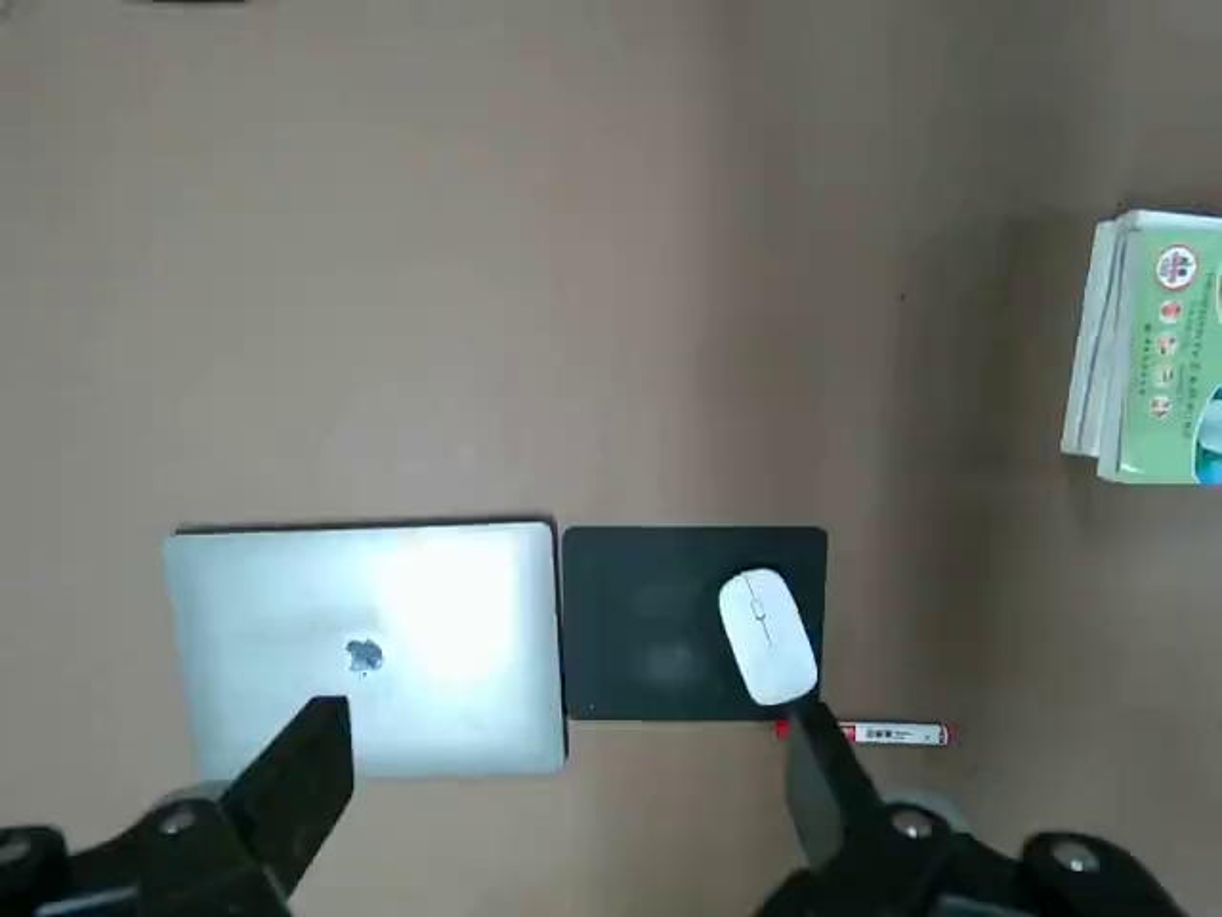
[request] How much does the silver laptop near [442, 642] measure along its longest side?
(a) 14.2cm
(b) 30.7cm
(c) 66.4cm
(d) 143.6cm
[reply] (b) 30.7cm
